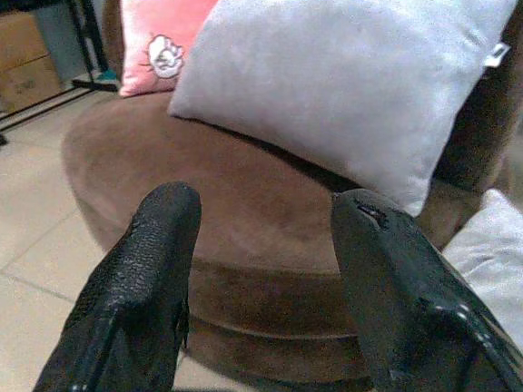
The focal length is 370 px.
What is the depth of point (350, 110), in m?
0.388
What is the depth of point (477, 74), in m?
0.374
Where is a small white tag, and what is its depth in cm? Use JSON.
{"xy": [501, 48], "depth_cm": 37.4}
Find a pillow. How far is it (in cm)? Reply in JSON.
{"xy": [352, 73], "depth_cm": 38.5}
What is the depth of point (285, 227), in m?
0.438
